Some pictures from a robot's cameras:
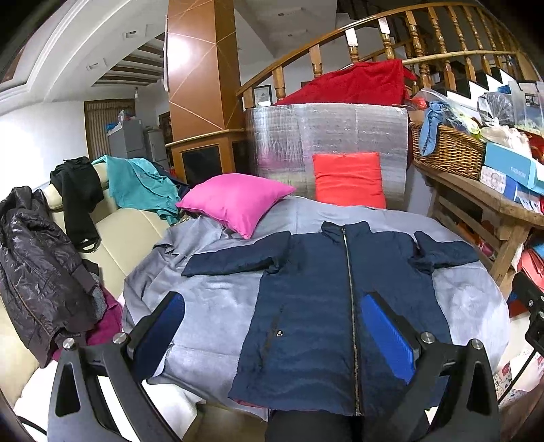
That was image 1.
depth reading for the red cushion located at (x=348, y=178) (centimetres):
110.5
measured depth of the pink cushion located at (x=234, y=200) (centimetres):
80.7
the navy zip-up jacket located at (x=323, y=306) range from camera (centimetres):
46.6
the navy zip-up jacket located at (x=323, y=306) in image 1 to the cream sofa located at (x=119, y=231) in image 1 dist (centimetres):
76.6
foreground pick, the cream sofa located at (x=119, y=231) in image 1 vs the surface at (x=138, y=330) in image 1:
surface at (x=138, y=330) in image 1
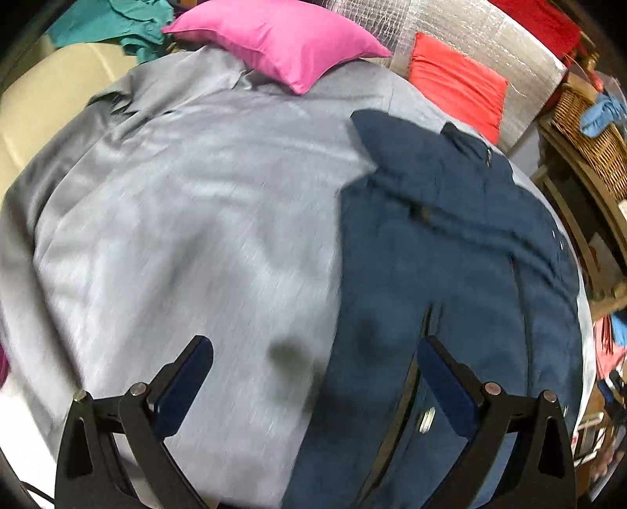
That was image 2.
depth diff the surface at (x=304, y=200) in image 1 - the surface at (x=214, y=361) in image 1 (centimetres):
65.2
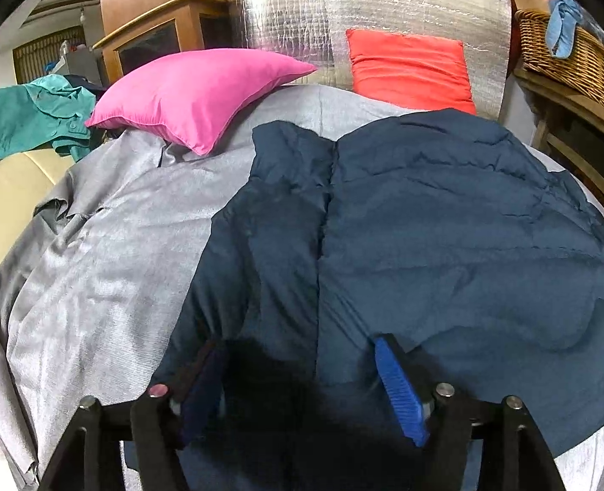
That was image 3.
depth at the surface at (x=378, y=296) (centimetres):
12.6
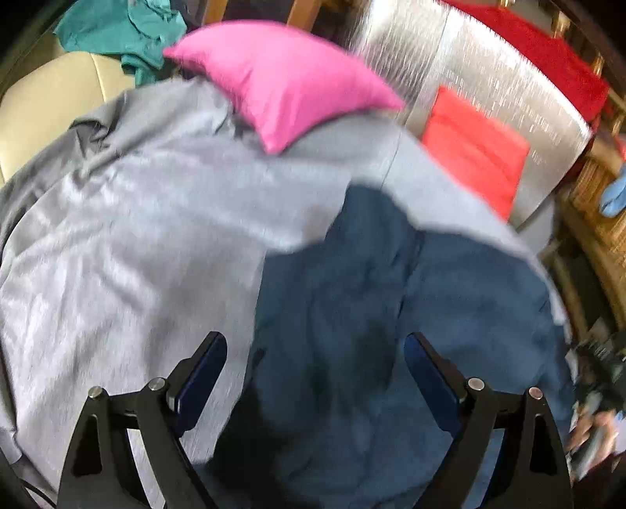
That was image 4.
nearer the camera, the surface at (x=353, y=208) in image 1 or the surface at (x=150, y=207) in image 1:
surface at (x=150, y=207) in image 1
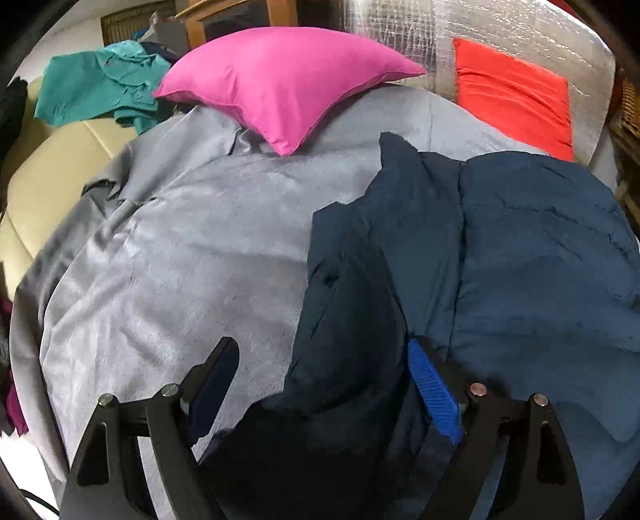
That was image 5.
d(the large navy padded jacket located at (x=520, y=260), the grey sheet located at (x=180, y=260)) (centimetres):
27.6
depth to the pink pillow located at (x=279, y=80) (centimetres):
23.1
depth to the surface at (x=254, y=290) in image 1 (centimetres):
56.1
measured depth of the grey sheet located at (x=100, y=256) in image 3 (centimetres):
26.5
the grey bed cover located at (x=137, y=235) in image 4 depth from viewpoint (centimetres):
19.5
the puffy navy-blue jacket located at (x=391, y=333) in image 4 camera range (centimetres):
15.4
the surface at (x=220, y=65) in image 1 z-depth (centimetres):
90.8
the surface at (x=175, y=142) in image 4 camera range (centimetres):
30.8
